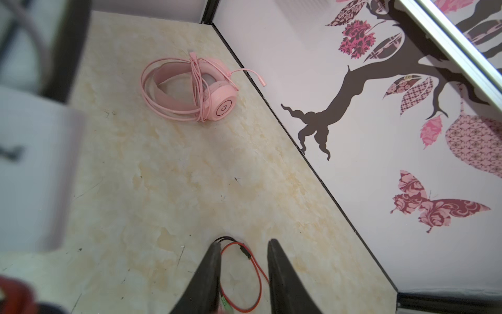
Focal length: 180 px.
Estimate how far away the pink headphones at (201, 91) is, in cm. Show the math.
Actual size ≈ 24.4 cm
Edges: (141, 74), (236, 101)
Apparent size = √((236 − 141)² + (101 − 74)²) = 99 px
Distance from the camera = focal length × actual size ÷ apparent size = 180 × 24.4 ÷ 99 = 44.4 cm
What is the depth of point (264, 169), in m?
0.51
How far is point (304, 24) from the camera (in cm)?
53.5
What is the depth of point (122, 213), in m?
0.30
